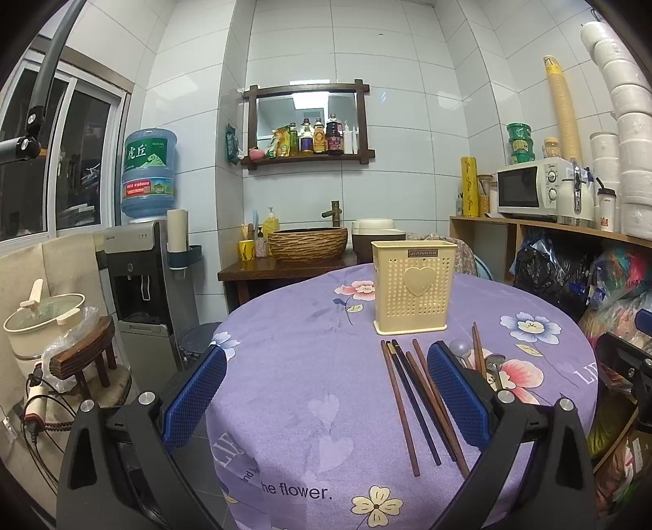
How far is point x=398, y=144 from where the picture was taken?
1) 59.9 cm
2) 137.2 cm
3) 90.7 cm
2)
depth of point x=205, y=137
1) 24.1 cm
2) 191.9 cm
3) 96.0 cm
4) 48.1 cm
3)
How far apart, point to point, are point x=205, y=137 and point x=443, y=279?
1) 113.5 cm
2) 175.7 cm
1)
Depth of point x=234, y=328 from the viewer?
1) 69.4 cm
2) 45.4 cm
2)
